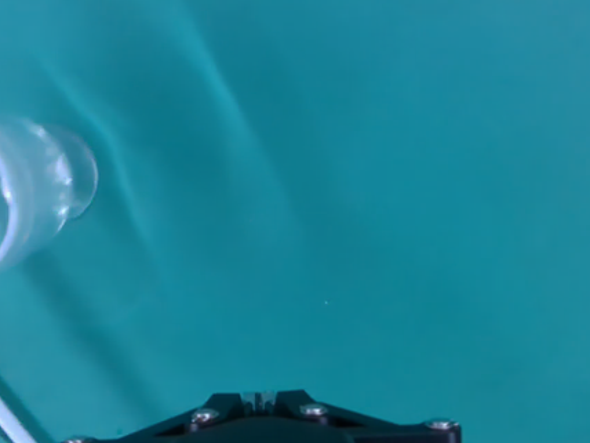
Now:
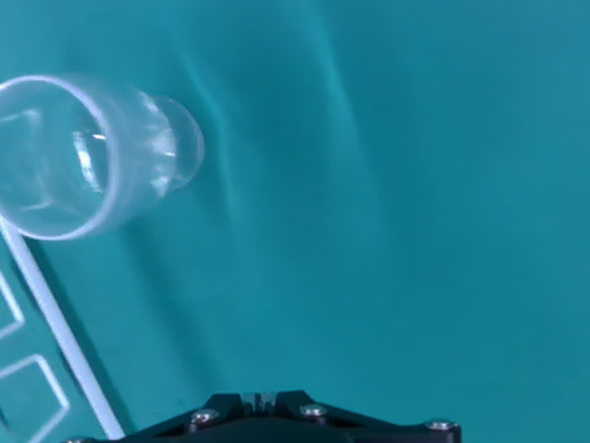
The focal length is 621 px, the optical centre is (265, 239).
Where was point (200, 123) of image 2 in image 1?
[90, 145]
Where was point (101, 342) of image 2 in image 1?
[22, 388]
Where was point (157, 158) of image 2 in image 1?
[56, 184]
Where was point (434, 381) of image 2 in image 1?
[361, 354]
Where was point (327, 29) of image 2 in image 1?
[202, 35]
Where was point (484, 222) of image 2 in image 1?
[380, 196]
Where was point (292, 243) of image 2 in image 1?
[204, 248]
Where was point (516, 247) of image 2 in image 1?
[412, 214]
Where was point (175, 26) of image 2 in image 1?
[48, 51]
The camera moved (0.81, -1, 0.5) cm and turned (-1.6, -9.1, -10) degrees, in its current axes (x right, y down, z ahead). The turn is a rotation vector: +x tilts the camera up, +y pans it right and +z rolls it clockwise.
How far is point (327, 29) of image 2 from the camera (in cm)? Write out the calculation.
In image 1: (202, 35)
Lens distortion: small
Corrected for the turn = (202, 35) rotated by (1.6, 9.1, 10) degrees = (339, 16)
Disparity in y = 16 - 29 = -13 px
Pixels from centre = 16 - 239 = -223 px
Depth = (focal length × move down - pixels from centre × move ahead) / disparity = (621 × (-1) - (-223) × 0.5) / (-13) = (-621 - (-111.5)) / (-13) = -509.5 / (-13) = 39.2 cm
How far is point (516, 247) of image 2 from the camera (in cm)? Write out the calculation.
In image 1: (412, 214)
Lens distortion: small
Corrected for the turn = (412, 214) rotated by (1.6, 9.1, 10) degrees = (525, 231)
Disparity in y = 231 - 247 = -16 px
Pixels from centre = 231 - 239 = -8 px
Depth = (focal length × move down - pixels from centre × move ahead) / disparity = (621 × (-1) - (-8) × 0.5) / (-16) = (-621 - (-4)) / (-16) = -617 / (-16) = 38.6 cm
